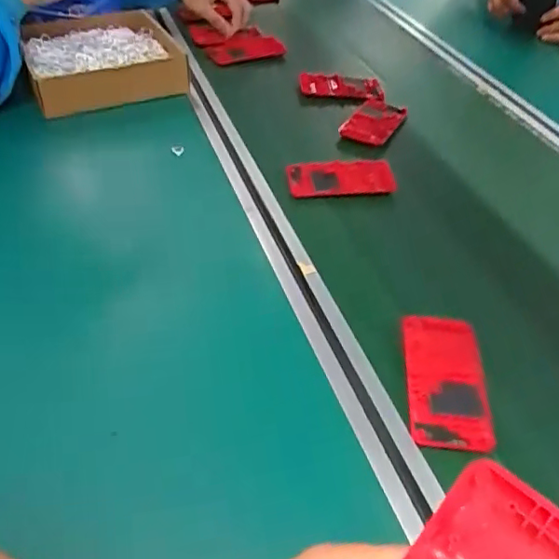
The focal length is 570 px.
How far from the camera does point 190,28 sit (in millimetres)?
1013

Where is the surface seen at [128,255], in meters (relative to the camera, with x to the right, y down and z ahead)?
(-0.198, -0.031, 0.743)

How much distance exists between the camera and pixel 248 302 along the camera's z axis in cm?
76.6

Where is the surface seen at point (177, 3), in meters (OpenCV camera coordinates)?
(-0.172, -0.465, 0.958)

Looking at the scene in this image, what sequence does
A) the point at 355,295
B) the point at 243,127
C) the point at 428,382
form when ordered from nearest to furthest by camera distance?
the point at 428,382 < the point at 355,295 < the point at 243,127

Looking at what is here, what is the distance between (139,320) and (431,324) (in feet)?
1.38

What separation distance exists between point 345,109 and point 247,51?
0.23 meters

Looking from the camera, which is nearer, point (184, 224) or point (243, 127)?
point (184, 224)

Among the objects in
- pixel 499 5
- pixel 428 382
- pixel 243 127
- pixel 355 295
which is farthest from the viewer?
pixel 499 5

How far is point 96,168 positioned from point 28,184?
4.53 inches

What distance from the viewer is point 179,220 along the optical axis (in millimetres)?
718

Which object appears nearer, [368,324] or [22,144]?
[22,144]

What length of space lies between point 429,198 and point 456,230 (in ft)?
0.26

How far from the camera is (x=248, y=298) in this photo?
76.2 cm

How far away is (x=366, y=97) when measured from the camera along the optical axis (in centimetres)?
83.5

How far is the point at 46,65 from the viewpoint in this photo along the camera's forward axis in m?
0.79

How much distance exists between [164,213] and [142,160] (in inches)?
2.79

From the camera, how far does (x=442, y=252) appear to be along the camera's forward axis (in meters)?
0.80

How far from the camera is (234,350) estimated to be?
806mm

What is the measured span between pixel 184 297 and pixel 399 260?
296 millimetres

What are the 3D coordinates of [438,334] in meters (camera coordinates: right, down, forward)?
(0.140, 0.048, 0.500)

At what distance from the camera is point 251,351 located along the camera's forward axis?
0.81 meters

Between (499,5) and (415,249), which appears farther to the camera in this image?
(499,5)
